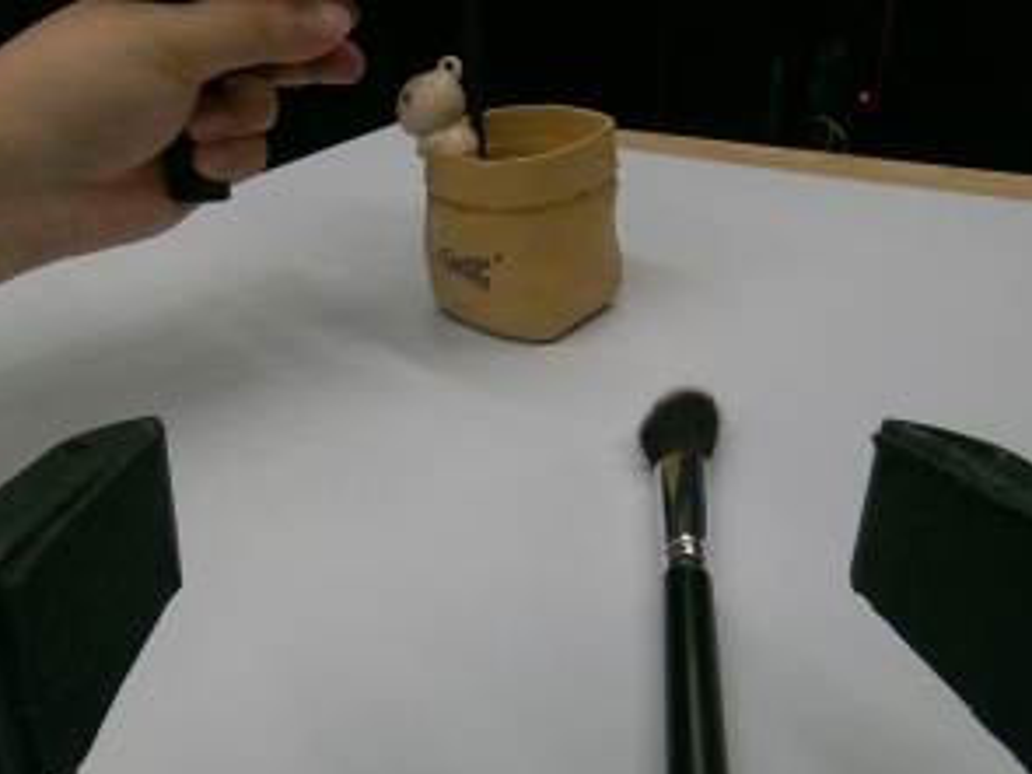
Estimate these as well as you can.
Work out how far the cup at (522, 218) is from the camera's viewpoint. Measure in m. It's roughly 0.283 m from the lens.
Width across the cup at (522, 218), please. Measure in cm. About 7.5 cm, judging by the image.
